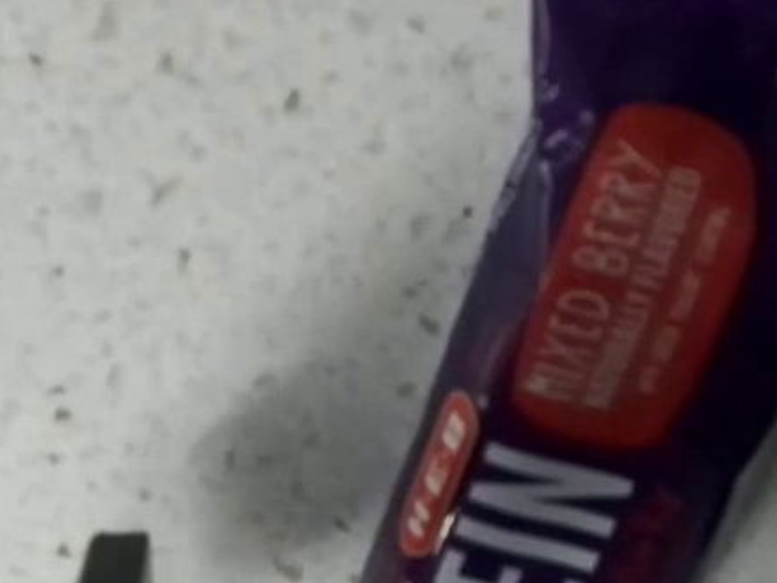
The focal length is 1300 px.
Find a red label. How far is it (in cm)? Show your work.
Pixel: (651, 253)
Edge pixels: (575, 441), (705, 118)
Apparent size = sqrt((705 - 575)**2 + (441 - 118)**2) = 348 px
Physical size ~ 3.6 cm
Distance = focal length * physical size / apparent size = 1300 * 3.6 / 348 = 13.4 cm
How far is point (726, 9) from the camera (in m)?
0.123
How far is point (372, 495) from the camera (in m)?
0.170
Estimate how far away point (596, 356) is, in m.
0.137
